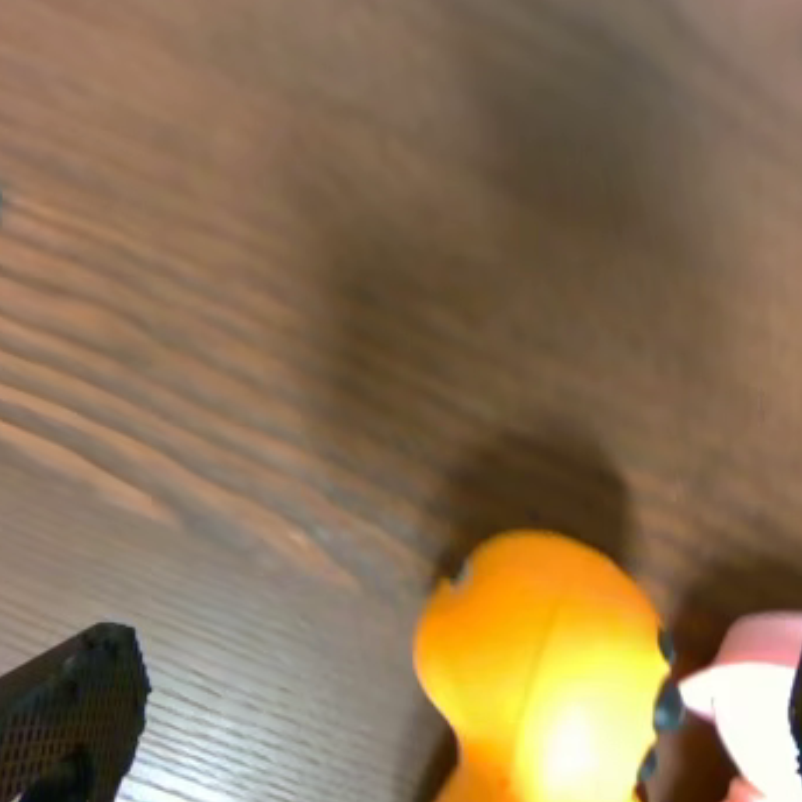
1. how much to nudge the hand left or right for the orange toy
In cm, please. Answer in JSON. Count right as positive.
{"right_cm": 2.1}
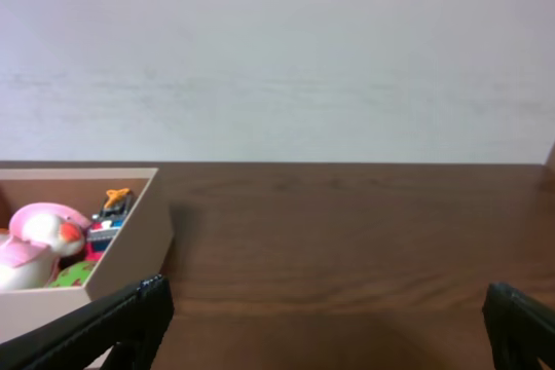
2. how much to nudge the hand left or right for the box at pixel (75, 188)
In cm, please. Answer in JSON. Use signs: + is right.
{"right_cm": -29.9}
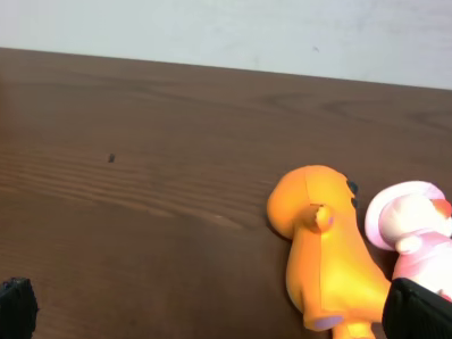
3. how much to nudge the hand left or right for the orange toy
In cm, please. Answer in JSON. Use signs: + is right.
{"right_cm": 8.2}
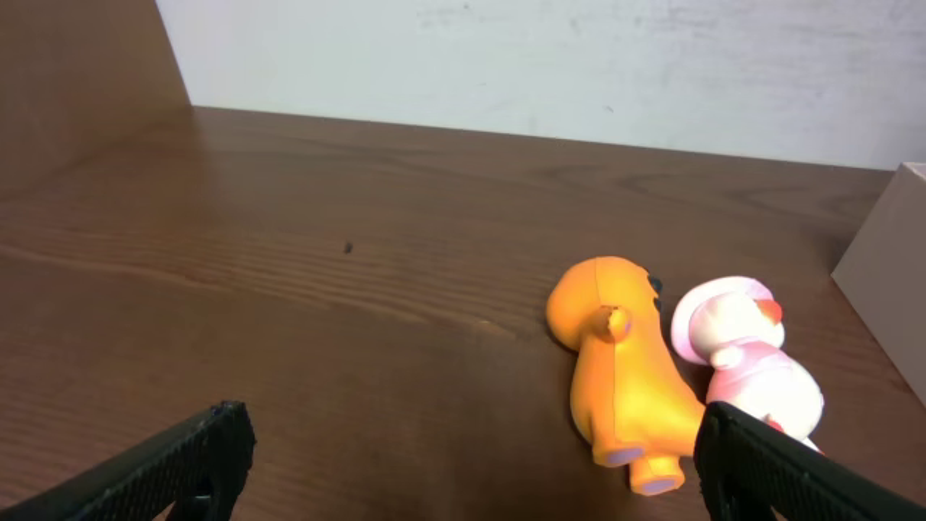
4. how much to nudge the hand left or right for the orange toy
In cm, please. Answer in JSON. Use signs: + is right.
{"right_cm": 8.2}
